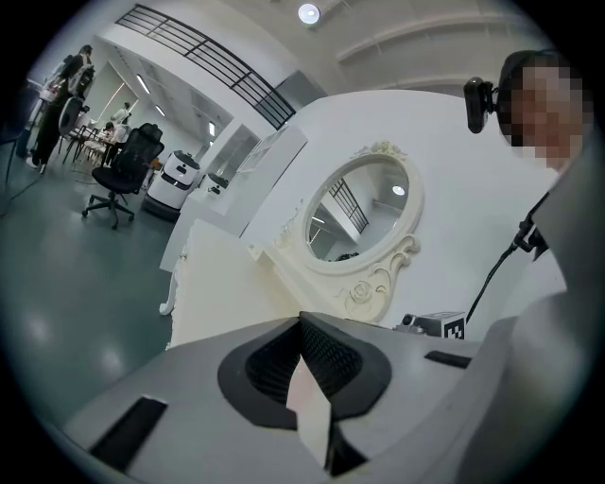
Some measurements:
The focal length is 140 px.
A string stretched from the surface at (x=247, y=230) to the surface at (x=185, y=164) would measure 1.7 m.
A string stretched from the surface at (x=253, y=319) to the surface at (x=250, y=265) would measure 0.3 m.
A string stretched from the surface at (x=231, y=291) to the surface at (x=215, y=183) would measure 2.4 m.
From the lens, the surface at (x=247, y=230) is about 1.3 m away.
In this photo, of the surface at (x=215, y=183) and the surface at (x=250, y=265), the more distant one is the surface at (x=215, y=183).
